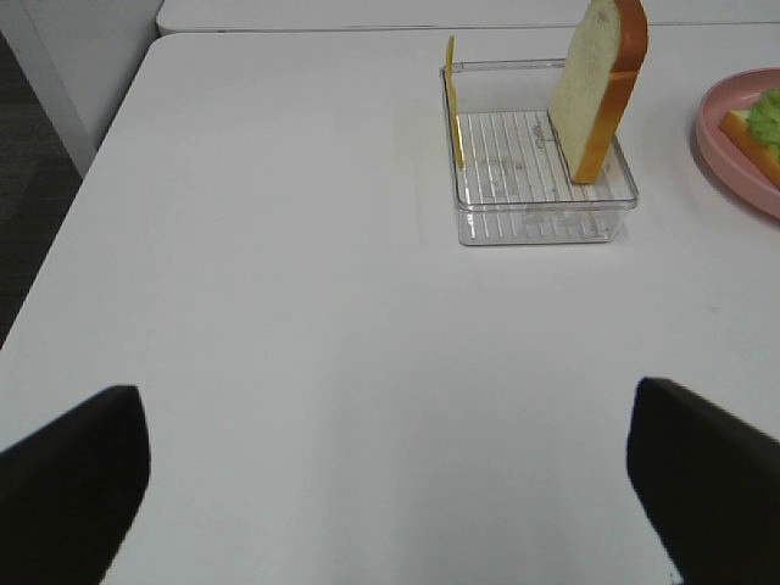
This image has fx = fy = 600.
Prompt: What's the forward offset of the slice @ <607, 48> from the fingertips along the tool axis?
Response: 0.373 meters

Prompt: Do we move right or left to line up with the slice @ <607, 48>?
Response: right

